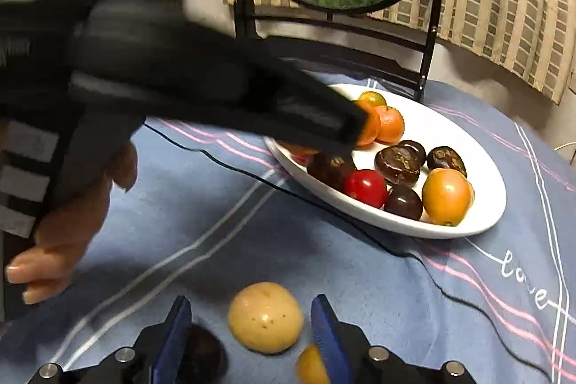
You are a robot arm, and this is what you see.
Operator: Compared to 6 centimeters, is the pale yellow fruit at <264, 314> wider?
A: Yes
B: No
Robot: B
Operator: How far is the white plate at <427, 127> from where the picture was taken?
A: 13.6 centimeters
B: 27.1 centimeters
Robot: B
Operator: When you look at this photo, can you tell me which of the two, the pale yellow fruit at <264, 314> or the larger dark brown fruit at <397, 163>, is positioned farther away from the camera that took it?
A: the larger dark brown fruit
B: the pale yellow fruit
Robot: A
